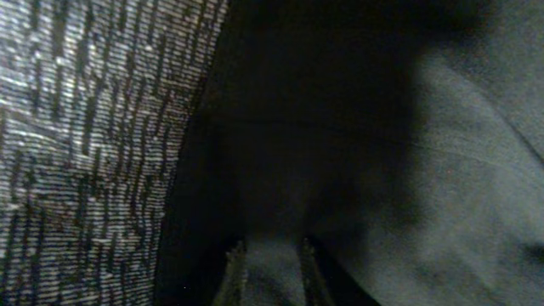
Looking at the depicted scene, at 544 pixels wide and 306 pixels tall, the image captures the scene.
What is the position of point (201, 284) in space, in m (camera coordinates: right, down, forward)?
(-0.016, 0.030, 0.062)

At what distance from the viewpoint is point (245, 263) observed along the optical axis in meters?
0.088

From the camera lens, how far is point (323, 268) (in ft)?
0.227

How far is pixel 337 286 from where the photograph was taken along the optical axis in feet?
0.197

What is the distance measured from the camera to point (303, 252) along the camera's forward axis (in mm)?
99

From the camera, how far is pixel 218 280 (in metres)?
0.064

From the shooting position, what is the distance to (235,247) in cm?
8.5

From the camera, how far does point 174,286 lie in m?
0.080

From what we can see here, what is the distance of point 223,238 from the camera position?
0.084 metres

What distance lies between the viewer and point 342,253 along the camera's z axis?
100 millimetres
